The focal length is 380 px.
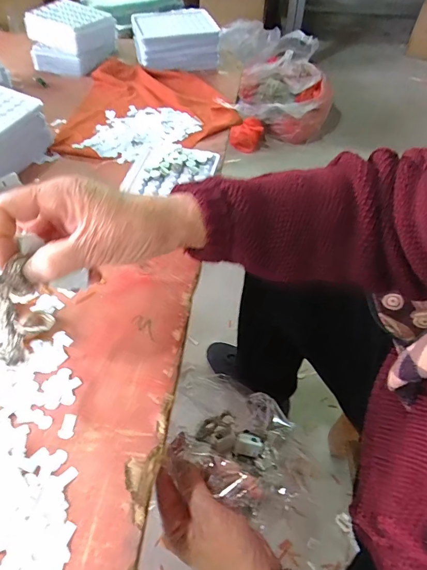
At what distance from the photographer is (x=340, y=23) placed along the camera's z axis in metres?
2.170

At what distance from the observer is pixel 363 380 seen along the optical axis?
2.605 ft

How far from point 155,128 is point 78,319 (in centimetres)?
32.0

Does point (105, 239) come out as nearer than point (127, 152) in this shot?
Yes

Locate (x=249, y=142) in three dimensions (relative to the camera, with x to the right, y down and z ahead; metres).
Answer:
(0.136, -0.530, 1.411)

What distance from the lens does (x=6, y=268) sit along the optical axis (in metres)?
0.248

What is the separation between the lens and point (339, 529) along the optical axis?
0.699m

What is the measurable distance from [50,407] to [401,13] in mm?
2507

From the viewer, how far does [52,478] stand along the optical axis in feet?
0.855

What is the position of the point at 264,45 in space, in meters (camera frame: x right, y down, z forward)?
(0.197, -0.919, 1.453)

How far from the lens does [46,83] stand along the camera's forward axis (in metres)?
0.616

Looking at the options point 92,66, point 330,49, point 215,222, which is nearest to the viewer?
point 215,222

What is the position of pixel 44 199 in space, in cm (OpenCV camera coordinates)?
(-11.1, -5.6, 24.9)

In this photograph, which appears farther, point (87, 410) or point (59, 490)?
point (87, 410)

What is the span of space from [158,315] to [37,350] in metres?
0.106

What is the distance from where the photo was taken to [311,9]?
2121 mm

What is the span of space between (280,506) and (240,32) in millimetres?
1517

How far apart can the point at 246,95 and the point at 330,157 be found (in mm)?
392

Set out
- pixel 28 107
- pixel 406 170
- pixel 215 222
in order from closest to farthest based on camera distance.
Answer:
pixel 215 222 → pixel 406 170 → pixel 28 107

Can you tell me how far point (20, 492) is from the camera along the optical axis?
255mm

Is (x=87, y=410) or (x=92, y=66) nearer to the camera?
(x=87, y=410)

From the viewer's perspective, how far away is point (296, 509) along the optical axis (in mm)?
721

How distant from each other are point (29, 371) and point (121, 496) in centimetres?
12.7
